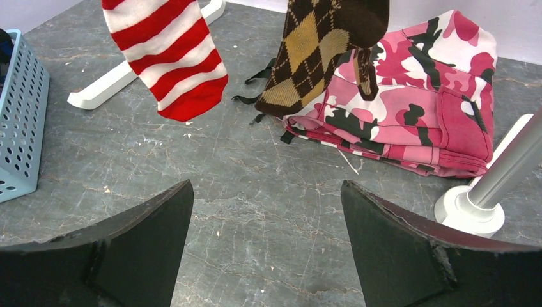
Compared with the fingertips, the blue basket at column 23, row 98 sits off to the side by 0.352 m left.
To be level with the sock at column 330, row 25, the gripper must still advance 0.140 m.
The approach-axis offset between the TCP and the blue basket is 0.228 m.
